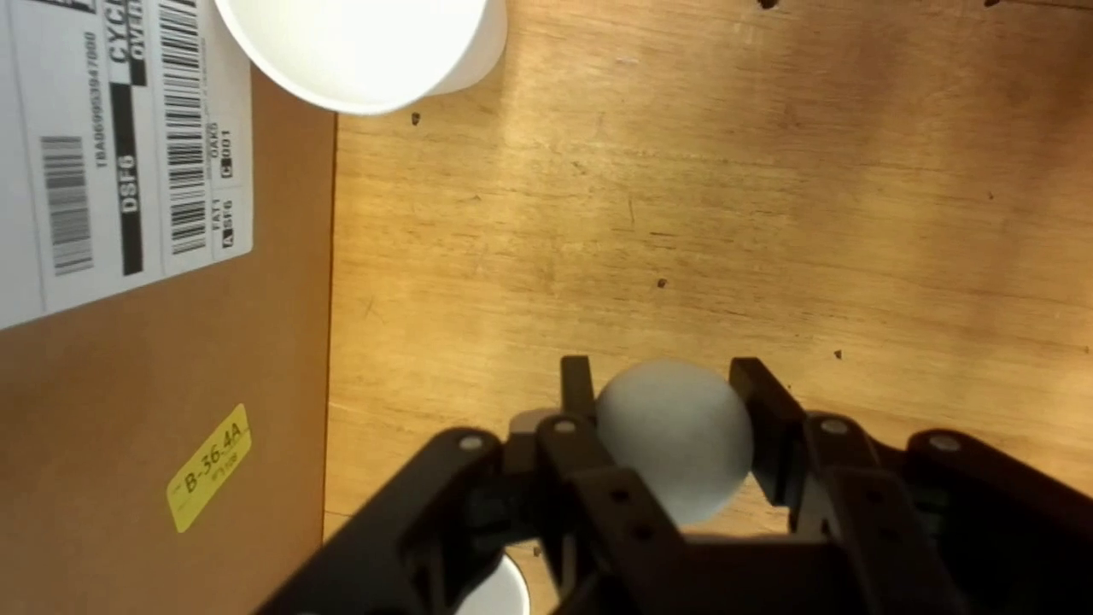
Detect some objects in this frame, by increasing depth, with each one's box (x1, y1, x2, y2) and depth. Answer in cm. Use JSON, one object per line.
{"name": "brown cardboard box", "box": [0, 72, 335, 615], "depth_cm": 17.9}
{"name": "white cup", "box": [216, 0, 507, 115], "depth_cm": 20.5}

